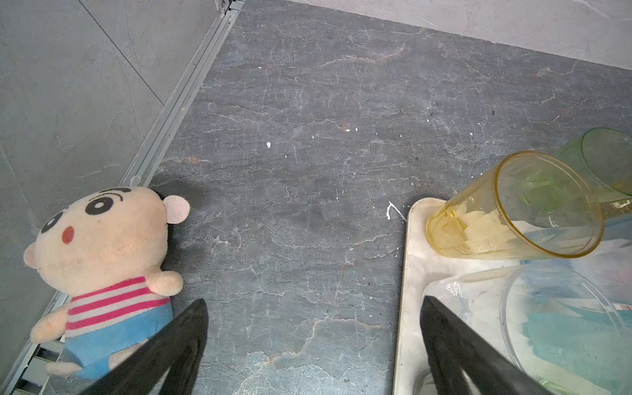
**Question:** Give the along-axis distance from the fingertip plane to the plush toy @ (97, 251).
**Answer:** 0.096 m more.

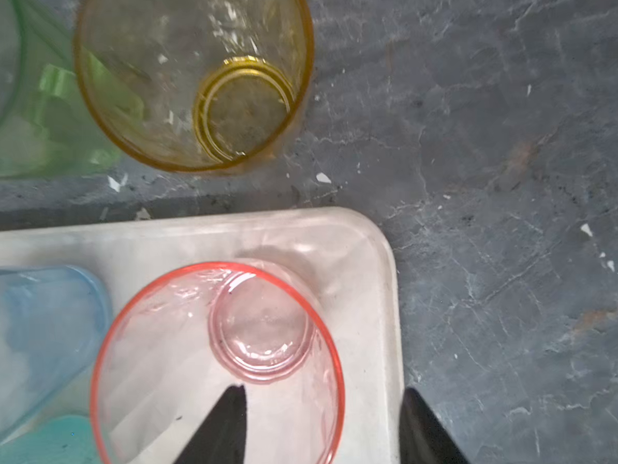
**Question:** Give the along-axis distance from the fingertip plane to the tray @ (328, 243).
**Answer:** 0.112 m more.

